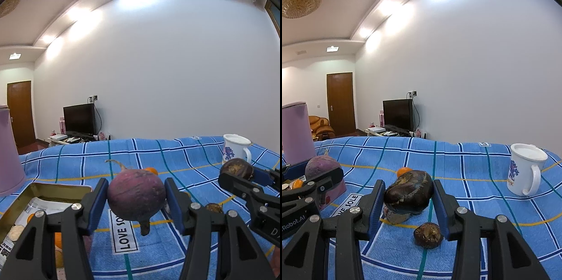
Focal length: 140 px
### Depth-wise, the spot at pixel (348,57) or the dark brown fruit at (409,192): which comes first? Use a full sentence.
Of the spot at pixel (348,57) and the dark brown fruit at (409,192), the one in front from the camera's view is the dark brown fruit at (409,192).

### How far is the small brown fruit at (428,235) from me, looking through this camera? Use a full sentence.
Relative to the camera, the small brown fruit at (428,235) sits at a depth of 15.2 cm.

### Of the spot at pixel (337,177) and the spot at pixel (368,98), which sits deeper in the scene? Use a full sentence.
Measured from the camera, the farther of the spot at pixel (337,177) and the spot at pixel (368,98) is the spot at pixel (368,98).

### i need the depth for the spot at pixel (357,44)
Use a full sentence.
The spot at pixel (357,44) lies at roughly 296.5 cm from the camera.

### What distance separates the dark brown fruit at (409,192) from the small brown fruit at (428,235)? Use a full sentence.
The estimated distance from the small brown fruit at (428,235) to the dark brown fruit at (409,192) is 10.7 cm.

